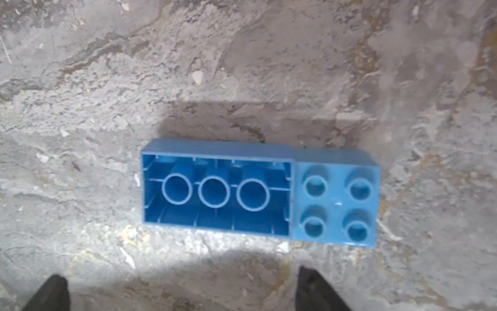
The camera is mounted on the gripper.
A string stretched from the loose blue lego seen at (215,190) to pixel (71,74) would measure 90 millimeters.
From the lens, the loose blue lego seen at (215,190) is about 153 millimeters away.
Pixel (188,157) and pixel (425,261) differ in depth, and the closer of them is pixel (188,157).
Measured from the camera, pixel (371,213) is 152 millimeters away.
The camera sees pixel (399,100) at a depth of 159 millimeters.
